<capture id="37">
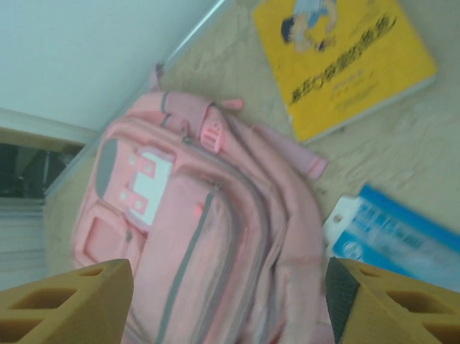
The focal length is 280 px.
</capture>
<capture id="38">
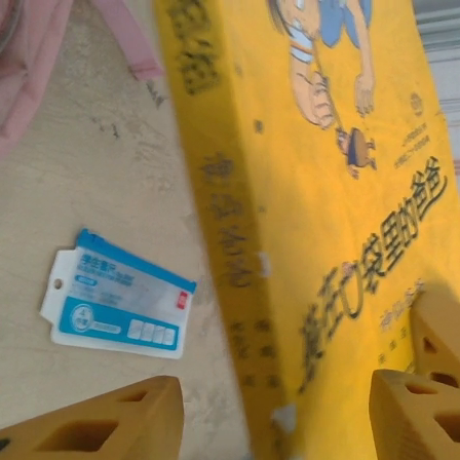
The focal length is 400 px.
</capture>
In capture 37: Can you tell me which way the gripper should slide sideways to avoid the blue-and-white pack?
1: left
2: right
1
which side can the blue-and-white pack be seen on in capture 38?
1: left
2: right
1
